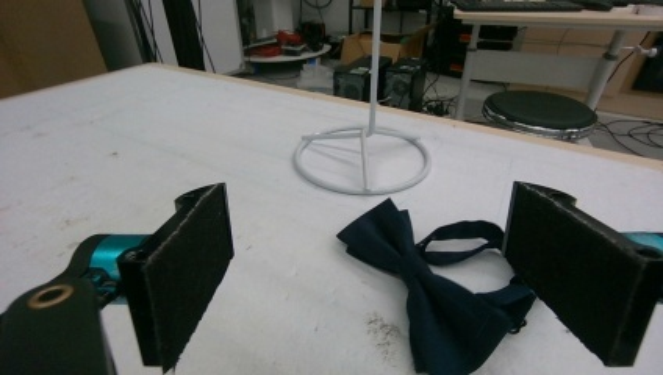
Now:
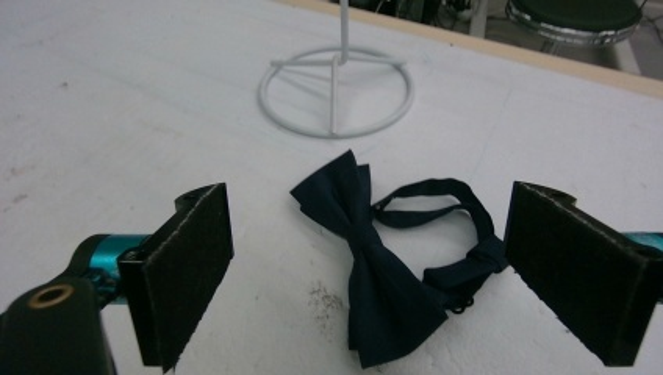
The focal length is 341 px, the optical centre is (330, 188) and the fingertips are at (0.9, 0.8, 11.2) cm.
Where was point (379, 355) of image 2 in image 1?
[448, 371]
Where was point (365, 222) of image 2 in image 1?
[413, 254]
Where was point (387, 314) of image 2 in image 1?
[449, 333]
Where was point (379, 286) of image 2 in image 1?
[437, 307]
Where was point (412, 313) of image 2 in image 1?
[475, 326]
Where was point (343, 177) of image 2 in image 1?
[386, 219]
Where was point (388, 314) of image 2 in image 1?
[451, 332]
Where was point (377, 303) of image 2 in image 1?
[438, 323]
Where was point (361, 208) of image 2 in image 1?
[408, 243]
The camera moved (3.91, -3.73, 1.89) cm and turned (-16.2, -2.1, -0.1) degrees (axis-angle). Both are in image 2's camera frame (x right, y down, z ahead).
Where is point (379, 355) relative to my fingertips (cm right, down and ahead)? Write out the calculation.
Match in image 1: (448, 371)
Lens distortion: small
Corrected for the turn = (448, 371) rotated by (16.2, 2.1, 0.1) degrees = (449, 262)
Disparity in y = 262 - 355 = -93 px
Pixels from centre = 262 - 188 = 74 px
Depth = (focal length * move down - pixels from centre * move ahead) / disparity = (341 * (-3.73) - 74 * 1.89) / (-93) = (-1271.93 - 139.86) / (-93) = -1411.79 / (-93) = 15.2 cm
Right of the camera = (x - centre x) * depth / focal length = (379 - 330) * 15.2 / 341 = 2.2 cm
Down from the camera = (y - centre y) * depth / focal length = (355 - 188) * 15.2 / 341 = 7.4 cm
From the fingertips = (right, down, depth) - fingertips = (2.2, 7.4, 15.2) - (0.9, 0.8, 11.2) = (1.3, 6.6, 4.0) cm
Between the fingers? no
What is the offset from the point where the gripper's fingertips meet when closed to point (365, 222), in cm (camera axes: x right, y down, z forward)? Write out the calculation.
Match in image 1: (413, 254)
Lens distortion: small
Corrected for the turn = (413, 254) rotated by (16.2, 2.1, 0.1) degrees = (425, 157)
Disparity in y = 157 - 222 = -65 px
Pixels from centre = 157 - 188 = -31 px
Depth = (focal length * move down - pixels from centre * move ahead) / disparity = (341 * (-3.73) - (-31) * 1.89) / (-65) = (-1271.93 - (-58.59)) / (-65) = -1213.34 / (-65) = 18.7 cm
Right of the camera = (x - centre x) * depth / focal length = (365 - 330) * 18.7 / 341 = 1.9 cm
Down from the camera = (y - centre y) * depth / focal length = (222 - 188) * 18.7 / 341 = 1.9 cm
From the fingertips = (right, down, depth) - fingertips = (1.9, 1.9, 18.7) - (0.9, 0.8, 11.2) = (1.0, 1.1, 7.5) cm
Between the fingers? no
